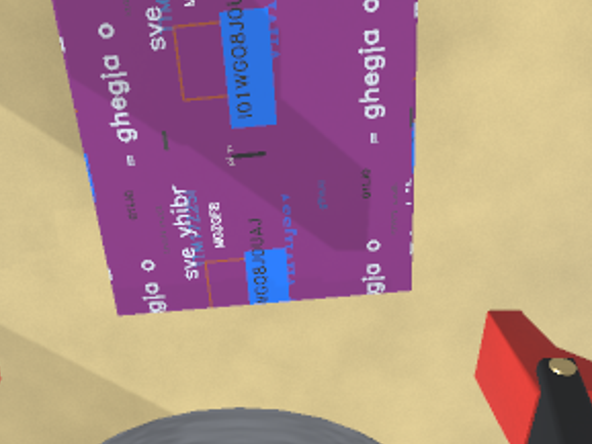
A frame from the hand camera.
camera depth of the box located at [248, 119]:
0.14 m
camera depth of the point at [130, 74]:
0.14 m
camera depth of the point at [578, 35]:
0.22 m
